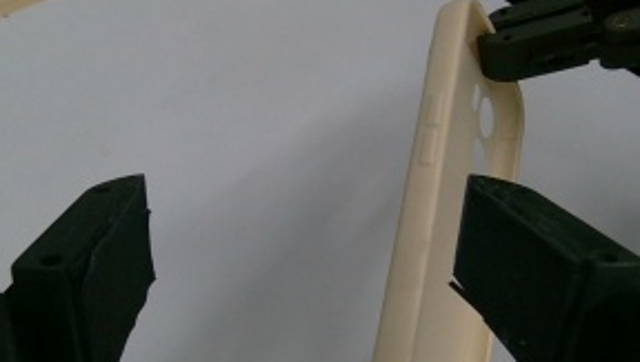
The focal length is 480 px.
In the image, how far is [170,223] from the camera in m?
0.264

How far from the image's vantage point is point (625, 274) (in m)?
0.071

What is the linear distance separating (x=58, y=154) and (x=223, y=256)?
0.381ft

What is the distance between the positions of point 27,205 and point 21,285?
0.215 metres

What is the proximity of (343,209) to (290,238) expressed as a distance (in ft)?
0.138

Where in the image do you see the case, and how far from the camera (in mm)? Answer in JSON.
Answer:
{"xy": [425, 276], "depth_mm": 145}

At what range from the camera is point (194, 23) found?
0.373 meters

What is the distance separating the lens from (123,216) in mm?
84

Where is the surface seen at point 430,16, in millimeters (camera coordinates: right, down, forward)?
(99, -150, 462)

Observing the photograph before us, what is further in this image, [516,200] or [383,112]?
[383,112]

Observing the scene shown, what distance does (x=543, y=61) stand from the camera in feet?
0.652

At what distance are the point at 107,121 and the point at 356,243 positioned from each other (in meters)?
0.173

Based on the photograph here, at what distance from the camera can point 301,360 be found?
0.780 ft

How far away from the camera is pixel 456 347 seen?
0.190 m

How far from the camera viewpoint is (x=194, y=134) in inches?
12.11

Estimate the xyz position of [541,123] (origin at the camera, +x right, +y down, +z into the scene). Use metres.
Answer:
(0.176, -0.046, 0.408)

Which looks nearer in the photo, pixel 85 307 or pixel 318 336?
pixel 85 307

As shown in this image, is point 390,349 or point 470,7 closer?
point 390,349
